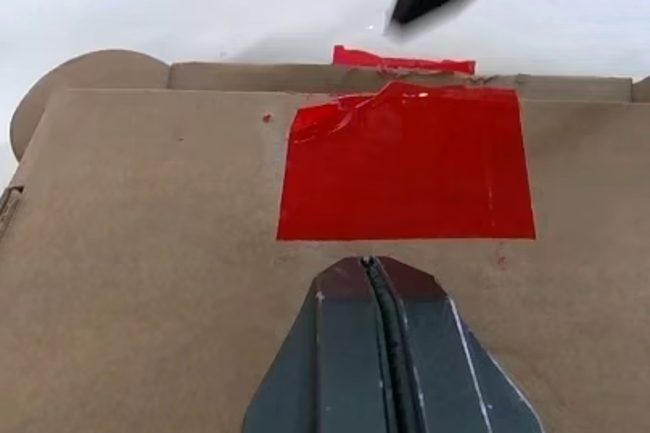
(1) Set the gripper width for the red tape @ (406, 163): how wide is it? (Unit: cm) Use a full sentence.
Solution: The breadth of the red tape @ (406, 163) is about 4.5 cm.
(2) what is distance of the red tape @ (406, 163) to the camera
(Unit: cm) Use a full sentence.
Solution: The depth at the red tape @ (406, 163) is 12.1 cm.
